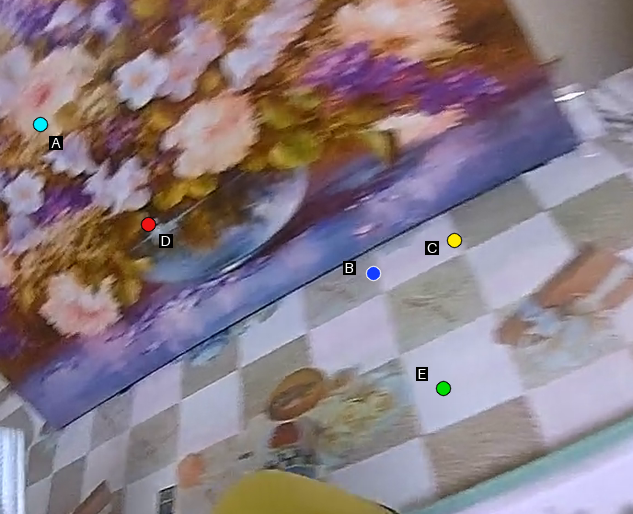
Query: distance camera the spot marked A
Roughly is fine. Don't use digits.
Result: forty-two centimetres
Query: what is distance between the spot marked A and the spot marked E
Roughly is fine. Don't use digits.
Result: thirty-seven centimetres
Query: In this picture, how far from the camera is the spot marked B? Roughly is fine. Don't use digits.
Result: forty-three centimetres
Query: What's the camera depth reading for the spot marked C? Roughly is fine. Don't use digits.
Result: forty-one centimetres
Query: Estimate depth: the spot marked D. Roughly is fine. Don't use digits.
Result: forty-six centimetres
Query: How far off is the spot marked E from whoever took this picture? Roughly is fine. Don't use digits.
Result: thirty-three centimetres
